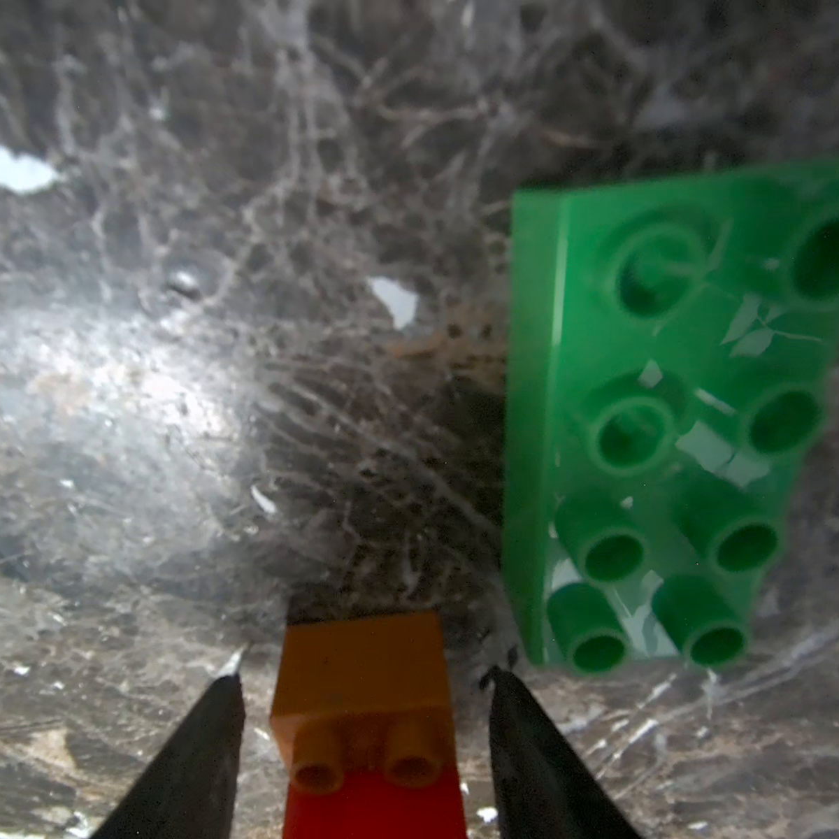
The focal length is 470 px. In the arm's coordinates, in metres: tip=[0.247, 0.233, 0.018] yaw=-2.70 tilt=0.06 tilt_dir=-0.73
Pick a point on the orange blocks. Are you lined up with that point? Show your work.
Orange blocks: at (361, 675)
Where the gripper would land: (361, 699)
Error right in the image ≈ 0.000 m
Error up in the image ≈ 0.013 m
Image right, in the arm's axes = (cos(yaw), sin(yaw)) = (cos(-2.70), sin(-2.70)) = (-0.904, -0.427)
Image up, in the arm's axes = (-sin(yaw), cos(yaw)) = (0.427, -0.904)
Move = error right × image right + error up × image up = 0.000 × (-0.904, -0.427) + 0.013 × (0.427, -0.904) = (0.006, -0.012) m
Target = tip + move = (0.247, 0.233) + (0.006, -0.012) = (0.253, 0.221) m
Length of the move = √(0.006² + (-0.012)²) = 0.013 m
Lined up (within 0.02 m)? 0.013 < 0.02, so yes
